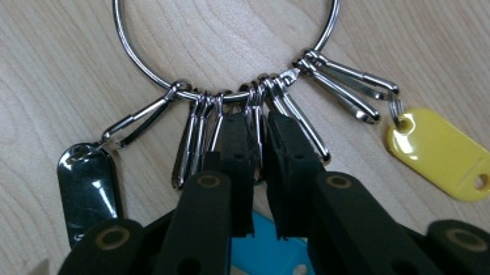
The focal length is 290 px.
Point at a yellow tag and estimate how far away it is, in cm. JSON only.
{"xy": [427, 143], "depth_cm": 10.9}
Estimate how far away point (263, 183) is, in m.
0.09
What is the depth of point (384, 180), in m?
0.11
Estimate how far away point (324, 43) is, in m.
0.11
